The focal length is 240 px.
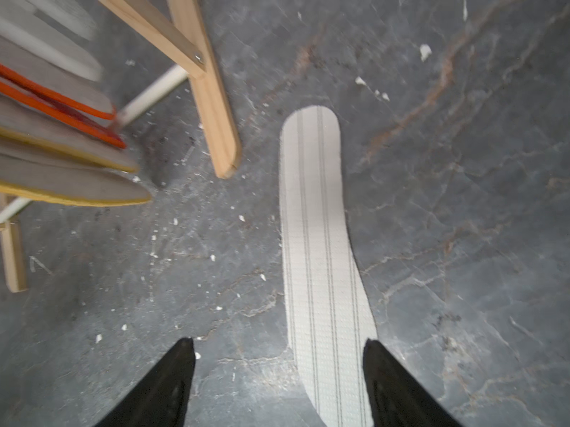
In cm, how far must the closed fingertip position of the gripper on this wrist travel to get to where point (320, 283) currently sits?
11.2

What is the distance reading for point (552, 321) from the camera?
0.500 feet

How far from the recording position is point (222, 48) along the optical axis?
0.831 feet

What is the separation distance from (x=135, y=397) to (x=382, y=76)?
231mm

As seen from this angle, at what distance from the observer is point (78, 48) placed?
24.4 centimetres

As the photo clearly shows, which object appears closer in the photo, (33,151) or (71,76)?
(33,151)

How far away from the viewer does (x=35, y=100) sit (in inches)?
7.16

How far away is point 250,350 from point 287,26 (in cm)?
28.9

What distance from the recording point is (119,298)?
29.6 centimetres

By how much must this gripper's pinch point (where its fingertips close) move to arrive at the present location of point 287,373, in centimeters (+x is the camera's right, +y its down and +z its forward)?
(0.3, 8.2, 11.8)

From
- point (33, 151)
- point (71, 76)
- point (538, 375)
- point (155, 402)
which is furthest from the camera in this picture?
point (71, 76)

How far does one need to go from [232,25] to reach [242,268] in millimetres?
234

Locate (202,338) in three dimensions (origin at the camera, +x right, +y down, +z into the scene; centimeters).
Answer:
(-8.6, 12.1, 24.8)

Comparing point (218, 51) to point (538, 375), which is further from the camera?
point (218, 51)

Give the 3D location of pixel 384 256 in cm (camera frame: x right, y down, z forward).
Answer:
(7.8, 3.1, 18.8)

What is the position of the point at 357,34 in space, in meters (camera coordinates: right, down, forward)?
(0.061, -0.141, 0.203)

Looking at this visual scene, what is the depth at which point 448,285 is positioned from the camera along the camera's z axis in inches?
6.79

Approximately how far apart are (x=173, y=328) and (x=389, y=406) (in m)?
0.25

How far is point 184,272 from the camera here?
260 millimetres

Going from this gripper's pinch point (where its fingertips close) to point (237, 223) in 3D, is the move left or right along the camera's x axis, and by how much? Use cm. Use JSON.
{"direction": "left", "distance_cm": 4.7}

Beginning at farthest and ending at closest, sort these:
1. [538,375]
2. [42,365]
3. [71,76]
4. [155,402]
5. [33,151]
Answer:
[42,365], [71,76], [33,151], [538,375], [155,402]

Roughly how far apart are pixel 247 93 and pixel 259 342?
8.88 inches

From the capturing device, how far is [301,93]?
21.9cm

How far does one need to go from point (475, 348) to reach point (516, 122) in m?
0.14

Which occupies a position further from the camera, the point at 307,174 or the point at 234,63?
the point at 234,63

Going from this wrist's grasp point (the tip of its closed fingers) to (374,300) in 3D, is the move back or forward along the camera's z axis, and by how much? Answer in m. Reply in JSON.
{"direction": "forward", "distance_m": 0.094}

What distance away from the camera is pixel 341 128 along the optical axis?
204 millimetres
